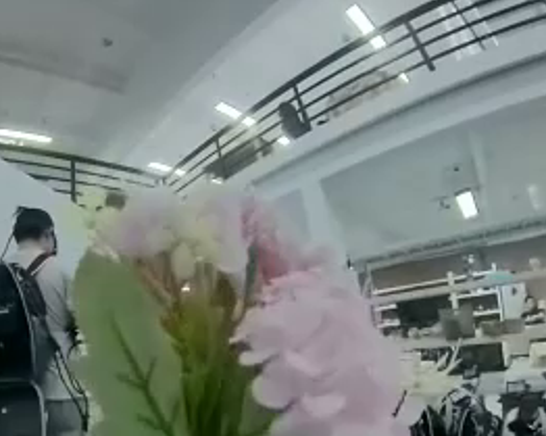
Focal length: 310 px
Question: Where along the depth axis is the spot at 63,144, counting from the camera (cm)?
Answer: 622.8 centimetres

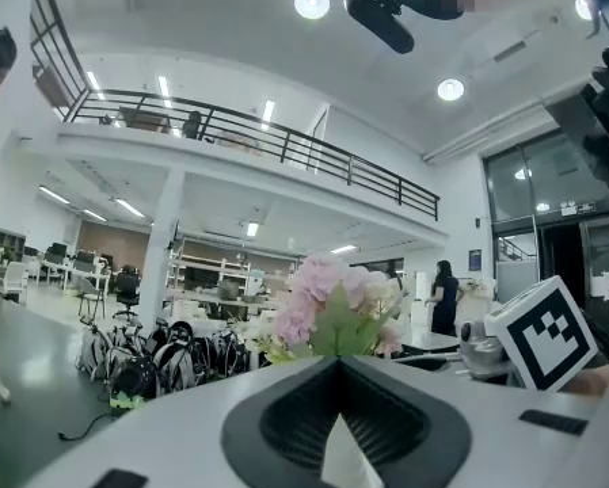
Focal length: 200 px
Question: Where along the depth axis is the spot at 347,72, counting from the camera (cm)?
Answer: 359.3 centimetres

